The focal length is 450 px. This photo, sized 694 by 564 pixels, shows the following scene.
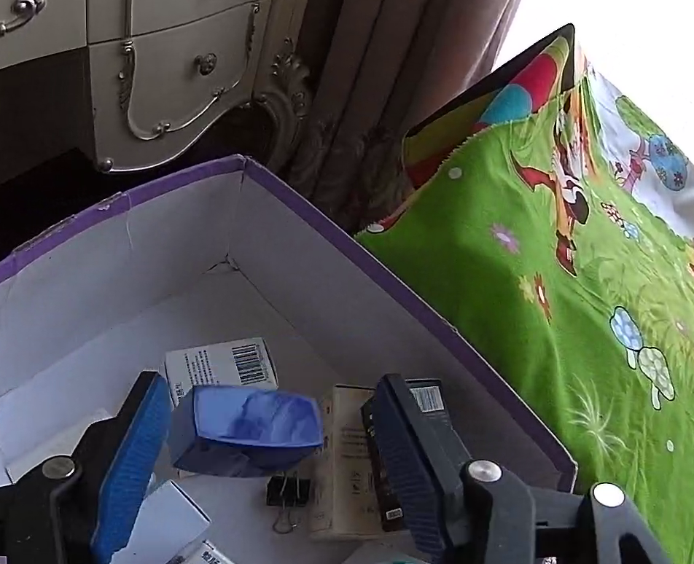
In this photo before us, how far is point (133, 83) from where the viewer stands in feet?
1.326

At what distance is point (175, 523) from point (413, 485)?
7.28 inches

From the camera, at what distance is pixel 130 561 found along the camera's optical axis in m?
0.186

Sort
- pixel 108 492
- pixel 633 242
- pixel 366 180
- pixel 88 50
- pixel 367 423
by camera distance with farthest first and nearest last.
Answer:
1. pixel 366 180
2. pixel 633 242
3. pixel 88 50
4. pixel 367 423
5. pixel 108 492

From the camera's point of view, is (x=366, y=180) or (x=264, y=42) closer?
(x=264, y=42)

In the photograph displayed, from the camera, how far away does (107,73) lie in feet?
1.220

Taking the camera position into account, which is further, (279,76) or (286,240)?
(279,76)

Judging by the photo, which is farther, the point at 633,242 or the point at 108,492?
the point at 633,242

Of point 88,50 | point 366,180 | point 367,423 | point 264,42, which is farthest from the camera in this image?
point 366,180

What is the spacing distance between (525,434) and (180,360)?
0.218 metres

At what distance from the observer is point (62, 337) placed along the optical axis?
25.8 centimetres

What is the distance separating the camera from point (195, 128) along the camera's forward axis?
1.788ft

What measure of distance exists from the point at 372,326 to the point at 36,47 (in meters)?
0.374

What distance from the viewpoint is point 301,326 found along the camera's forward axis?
0.346 m

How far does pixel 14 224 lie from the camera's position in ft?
2.607

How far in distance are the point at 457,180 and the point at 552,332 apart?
0.394ft

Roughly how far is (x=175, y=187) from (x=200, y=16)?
281mm

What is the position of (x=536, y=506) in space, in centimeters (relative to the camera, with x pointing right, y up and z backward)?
(3.8, -4.3, -7.3)

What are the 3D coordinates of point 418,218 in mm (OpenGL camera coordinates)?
(47, 40, -287)

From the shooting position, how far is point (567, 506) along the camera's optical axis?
73mm

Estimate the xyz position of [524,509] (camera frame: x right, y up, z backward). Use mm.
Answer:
(34, -41, -70)

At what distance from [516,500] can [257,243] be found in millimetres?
280

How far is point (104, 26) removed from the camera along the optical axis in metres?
0.328
